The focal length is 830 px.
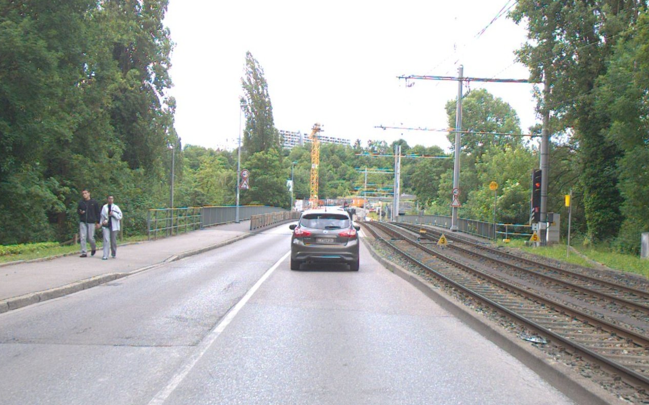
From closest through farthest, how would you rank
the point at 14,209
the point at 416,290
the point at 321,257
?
the point at 416,290, the point at 321,257, the point at 14,209

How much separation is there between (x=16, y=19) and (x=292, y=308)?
57.2 feet

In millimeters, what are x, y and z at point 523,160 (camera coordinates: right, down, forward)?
(12481, -2550, 51694)

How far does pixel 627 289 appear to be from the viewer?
2136 centimetres

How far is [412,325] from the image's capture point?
1132 centimetres

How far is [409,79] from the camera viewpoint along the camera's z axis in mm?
41398

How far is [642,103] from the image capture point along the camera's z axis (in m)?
31.7

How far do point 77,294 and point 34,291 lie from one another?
4.16ft

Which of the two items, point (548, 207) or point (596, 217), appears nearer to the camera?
point (596, 217)

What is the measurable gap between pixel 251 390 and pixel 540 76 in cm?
3479

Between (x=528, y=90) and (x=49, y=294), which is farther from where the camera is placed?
(x=528, y=90)

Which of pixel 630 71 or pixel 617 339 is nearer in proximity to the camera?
pixel 617 339

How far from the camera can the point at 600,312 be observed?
16009 millimetres

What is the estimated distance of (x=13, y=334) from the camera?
33.2ft

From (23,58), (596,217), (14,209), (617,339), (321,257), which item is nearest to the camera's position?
(617,339)

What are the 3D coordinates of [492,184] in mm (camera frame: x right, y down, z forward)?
(9729, -988, 47825)

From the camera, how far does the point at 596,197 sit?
3749cm

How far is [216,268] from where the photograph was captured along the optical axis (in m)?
21.3

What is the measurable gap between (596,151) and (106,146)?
22.1 m

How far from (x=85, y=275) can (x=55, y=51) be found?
1123cm

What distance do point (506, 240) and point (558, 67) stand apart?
10044 mm

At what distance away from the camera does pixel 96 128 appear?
39.3 m

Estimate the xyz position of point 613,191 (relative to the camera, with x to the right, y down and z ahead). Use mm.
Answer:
(13115, -461, 37259)
